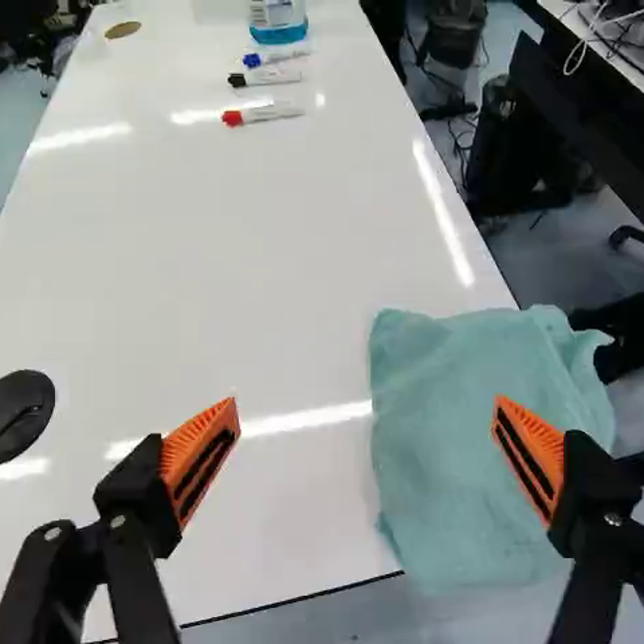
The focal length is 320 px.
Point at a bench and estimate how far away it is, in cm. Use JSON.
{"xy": [188, 269], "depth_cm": 36.0}
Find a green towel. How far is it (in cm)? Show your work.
Pixel: (464, 462)
Edges: (488, 311), (498, 584)
Span in pixels = √((498 − 488)² + (584 − 311)²) = 273 px
Actual span ≈ 18.1 cm
Depth = focal length × actual span ÷ span in pixels = 320 × 18.1 ÷ 273 = 21.2 cm
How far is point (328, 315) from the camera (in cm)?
32.9
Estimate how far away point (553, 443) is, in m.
0.133
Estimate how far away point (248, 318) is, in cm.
32.9
